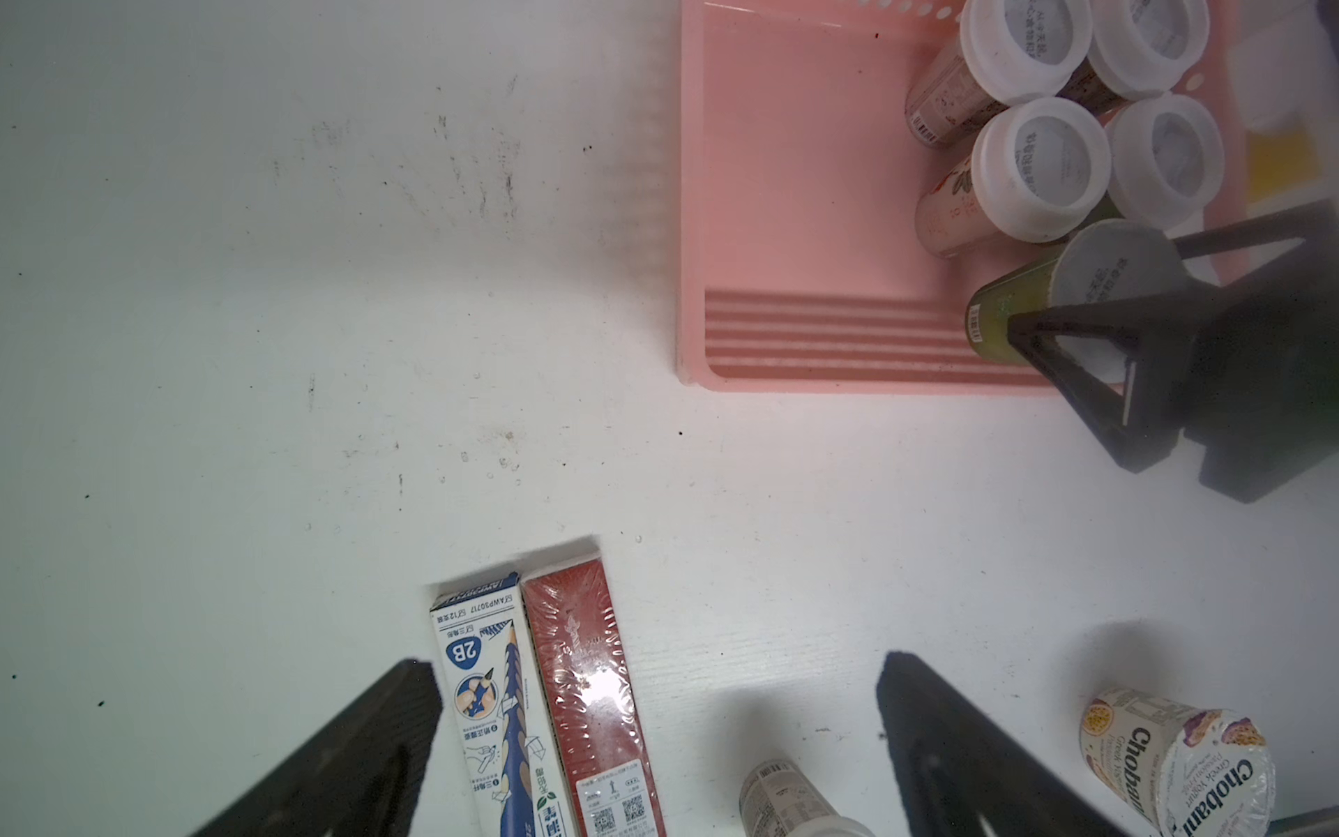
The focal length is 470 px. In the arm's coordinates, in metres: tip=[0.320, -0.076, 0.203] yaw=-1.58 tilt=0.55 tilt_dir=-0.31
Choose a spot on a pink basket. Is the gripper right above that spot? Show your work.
Pink basket: at (820, 303)
Where the gripper would land: (604, 518)
Error right in the picture ≈ 0.142 m
Error up in the picture ≈ 0.130 m
Picture right, in the arm's axes = (cos(yaw), sin(yaw)) = (cos(-1.58), sin(-1.58)) = (-0.009, -1.000)
Picture up, in the arm's axes = (-sin(yaw), cos(yaw)) = (1.000, -0.009)
Move = error right * picture right + error up * picture up = 0.142 * (-0.009, -1.000) + 0.130 * (1.000, -0.009) = (0.129, -0.143) m
New position = tip + move = (0.320, -0.076) + (0.129, -0.143) = (0.449, -0.219) m
Distance to move = sqrt(0.129^2 + (-0.143)^2) = 0.193 m
Lined up (within 0.02 m)? 0.193 >= 0.02, so no
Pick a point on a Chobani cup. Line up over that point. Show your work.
Chobani cup: at (1183, 759)
Where the gripper would land: (604, 518)
Error right in the picture ≈ 0.351 m
Error up in the picture ≈ -0.140 m
Picture right, in the arm's axes = (cos(yaw), sin(yaw)) = (cos(-1.58), sin(-1.58)) = (-0.009, -1.000)
Picture up, in the arm's axes = (-sin(yaw), cos(yaw)) = (1.000, -0.009)
Move = error right * picture right + error up * picture up = 0.351 * (-0.009, -1.000) + (-0.140) * (1.000, -0.009) = (-0.143, -0.350) m
New position = tip + move = (0.320, -0.076) + (-0.143, -0.350) = (0.177, -0.426) m
Distance to move = sqrt((-0.143)^2 + (-0.350)^2) = 0.378 m
Lined up to begin with (within 0.02 m)? 0.378 >= 0.02, so no
